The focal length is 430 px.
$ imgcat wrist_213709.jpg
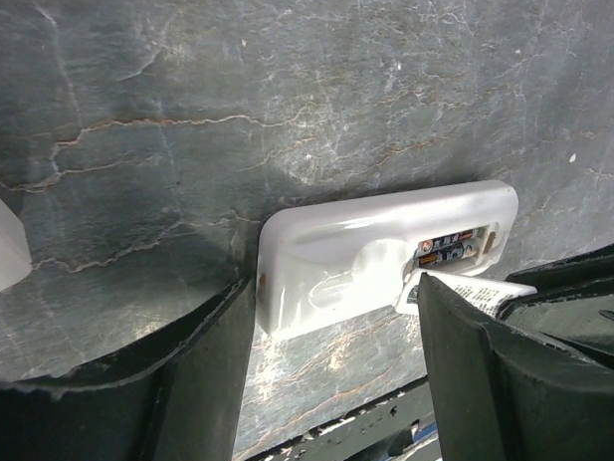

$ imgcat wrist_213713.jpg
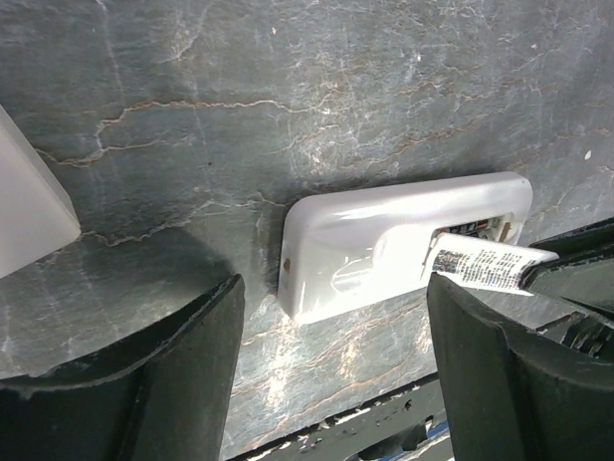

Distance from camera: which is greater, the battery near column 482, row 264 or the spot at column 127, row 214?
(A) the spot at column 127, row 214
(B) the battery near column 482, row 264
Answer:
B
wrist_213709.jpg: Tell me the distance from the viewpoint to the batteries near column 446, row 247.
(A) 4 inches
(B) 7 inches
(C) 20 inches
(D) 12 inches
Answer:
B
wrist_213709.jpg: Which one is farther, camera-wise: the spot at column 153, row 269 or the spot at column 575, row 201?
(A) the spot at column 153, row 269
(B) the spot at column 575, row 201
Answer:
B
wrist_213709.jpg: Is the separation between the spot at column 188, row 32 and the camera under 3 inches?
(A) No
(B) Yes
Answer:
A
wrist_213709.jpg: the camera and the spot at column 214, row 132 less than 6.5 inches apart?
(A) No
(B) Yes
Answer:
B
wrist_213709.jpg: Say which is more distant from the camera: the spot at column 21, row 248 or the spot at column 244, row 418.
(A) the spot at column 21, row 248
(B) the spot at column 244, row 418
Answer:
B
